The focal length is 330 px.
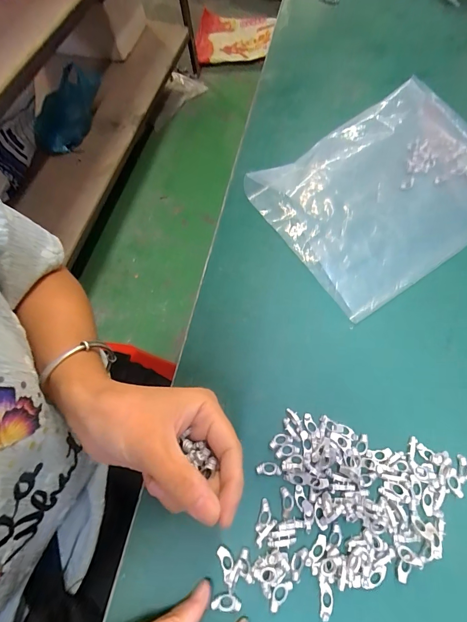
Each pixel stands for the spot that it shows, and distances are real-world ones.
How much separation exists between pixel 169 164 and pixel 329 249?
1.244 m

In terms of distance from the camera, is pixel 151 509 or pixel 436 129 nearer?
pixel 151 509

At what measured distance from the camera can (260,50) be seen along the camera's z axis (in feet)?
5.579

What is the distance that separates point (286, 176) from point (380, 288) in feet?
0.534

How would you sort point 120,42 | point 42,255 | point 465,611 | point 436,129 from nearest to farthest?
1. point 465,611
2. point 42,255
3. point 436,129
4. point 120,42

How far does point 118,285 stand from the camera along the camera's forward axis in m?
1.202

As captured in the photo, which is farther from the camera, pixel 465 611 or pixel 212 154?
pixel 212 154

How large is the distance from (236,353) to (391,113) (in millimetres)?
318

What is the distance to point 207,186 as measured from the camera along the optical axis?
3.934ft

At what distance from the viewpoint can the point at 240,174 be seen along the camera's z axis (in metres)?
0.391

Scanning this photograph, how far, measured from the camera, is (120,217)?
136.5 cm

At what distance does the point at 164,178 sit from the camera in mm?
1373

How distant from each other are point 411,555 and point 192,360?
22.4cm

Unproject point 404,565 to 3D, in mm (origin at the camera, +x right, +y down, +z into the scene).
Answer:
(125, 183, 236)

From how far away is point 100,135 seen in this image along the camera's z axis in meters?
1.175

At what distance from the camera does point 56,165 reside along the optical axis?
1218mm

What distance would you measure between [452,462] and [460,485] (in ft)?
0.055

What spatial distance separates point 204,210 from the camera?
3.909 feet

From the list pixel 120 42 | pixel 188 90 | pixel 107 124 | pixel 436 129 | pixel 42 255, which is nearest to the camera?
pixel 42 255

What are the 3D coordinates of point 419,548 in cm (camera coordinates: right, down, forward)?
(13.8, 17.5, 23.9)

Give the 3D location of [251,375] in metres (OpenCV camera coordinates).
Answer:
(0.018, 0.058, 0.303)

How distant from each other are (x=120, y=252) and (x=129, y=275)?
12.0 centimetres

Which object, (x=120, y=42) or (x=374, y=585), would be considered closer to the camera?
(x=374, y=585)
